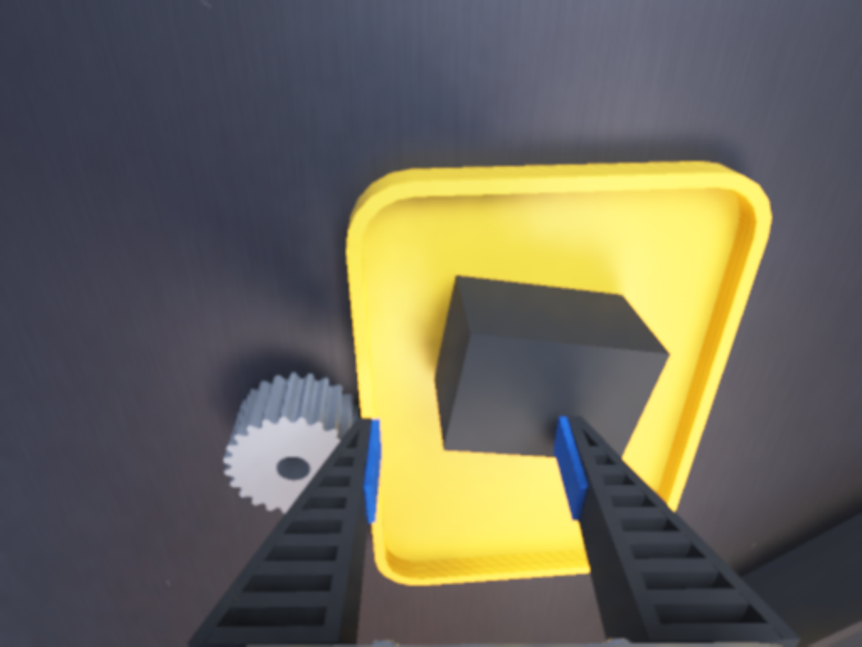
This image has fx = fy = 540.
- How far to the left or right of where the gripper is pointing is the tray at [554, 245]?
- Roughly 1.0 inches to the right.
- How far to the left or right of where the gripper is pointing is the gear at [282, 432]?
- Roughly 2.1 inches to the left.
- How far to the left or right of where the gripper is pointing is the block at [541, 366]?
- Roughly 0.7 inches to the right.
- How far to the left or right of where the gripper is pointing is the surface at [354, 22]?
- Roughly 1.1 inches to the left.
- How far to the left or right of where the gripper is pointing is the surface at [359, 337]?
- Roughly 1.2 inches to the left.
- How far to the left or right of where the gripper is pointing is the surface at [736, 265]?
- Roughly 3.1 inches to the right.
